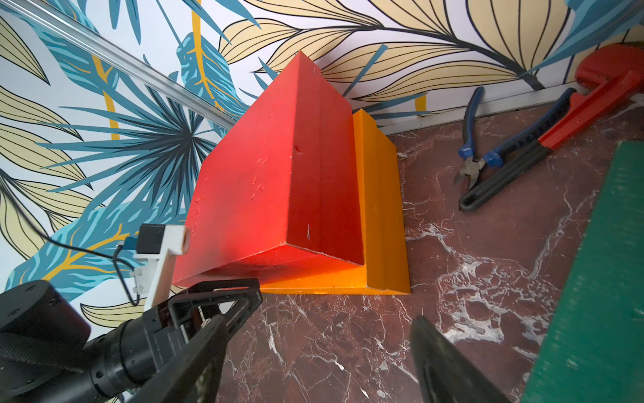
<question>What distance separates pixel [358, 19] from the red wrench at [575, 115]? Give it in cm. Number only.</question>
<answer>27.8</answer>
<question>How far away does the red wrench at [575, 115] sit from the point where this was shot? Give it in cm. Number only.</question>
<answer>25.3</answer>
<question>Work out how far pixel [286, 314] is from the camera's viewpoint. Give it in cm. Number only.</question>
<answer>50.4</answer>
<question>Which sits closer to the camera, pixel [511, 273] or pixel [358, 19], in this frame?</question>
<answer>pixel [511, 273]</answer>
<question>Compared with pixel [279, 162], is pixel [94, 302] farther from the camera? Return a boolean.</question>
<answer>true</answer>
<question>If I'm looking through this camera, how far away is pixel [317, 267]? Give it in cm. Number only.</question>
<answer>26.6</answer>
